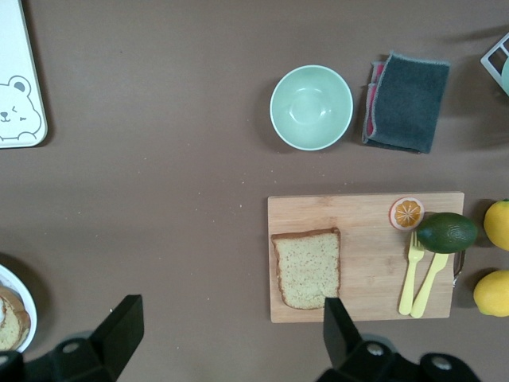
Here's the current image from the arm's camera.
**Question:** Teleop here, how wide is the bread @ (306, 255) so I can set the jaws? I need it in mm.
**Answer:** That'd be about 107 millimeters.

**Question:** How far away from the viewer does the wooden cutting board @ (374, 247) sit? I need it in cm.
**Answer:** I'd estimate 53.1 centimeters.

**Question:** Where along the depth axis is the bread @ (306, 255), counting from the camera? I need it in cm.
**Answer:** Looks like 52.2 centimeters.

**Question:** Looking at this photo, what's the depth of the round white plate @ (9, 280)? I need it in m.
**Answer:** That's 0.555 meters.

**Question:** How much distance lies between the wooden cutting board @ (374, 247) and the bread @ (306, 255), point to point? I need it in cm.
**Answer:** Estimated: 11.9 centimeters.

